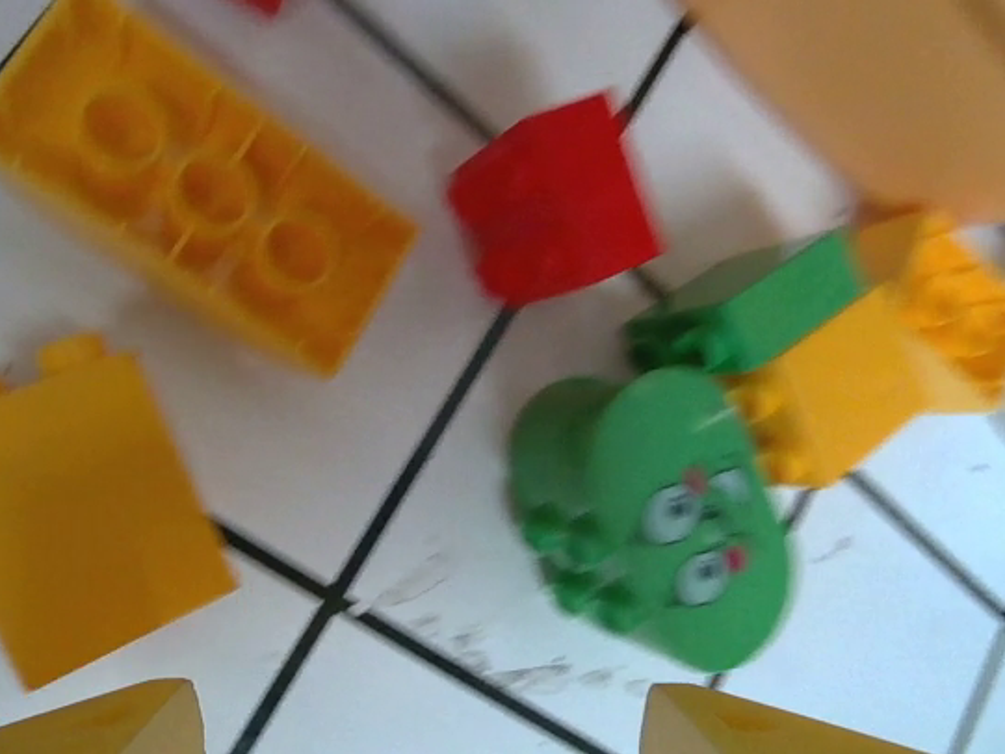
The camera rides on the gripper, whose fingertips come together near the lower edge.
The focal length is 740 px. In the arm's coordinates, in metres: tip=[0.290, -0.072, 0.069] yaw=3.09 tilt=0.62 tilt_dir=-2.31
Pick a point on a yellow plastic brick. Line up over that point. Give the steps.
Yellow plastic brick: at (103, 119)
Spot straight below the gripper: (301, 625)
Gap right in the picture: about -0.037 m
Gap up in the picture: about 0.085 m
Picture right, in the arm's axes = (cos(yaw), sin(yaw)) = (cos(3.09), sin(3.09)) = (-0.999, 0.052)
Picture up, in the arm's axes = (-sin(yaw), cos(yaw)) = (-0.052, -0.999)
Move = gap right * picture right + gap up * picture up = -0.037 * (-0.999, 0.052) + 0.085 * (-0.052, -0.999) = (0.033, -0.087) m
New position = tip + move = (0.290, -0.072) + (0.033, -0.087) = (0.323, -0.159) m
Length of the move = sqrt(0.033^2 + (-0.087)^2) = 0.093 m
Already lined up (within 0.02 m)? 0.093 >= 0.02, so no
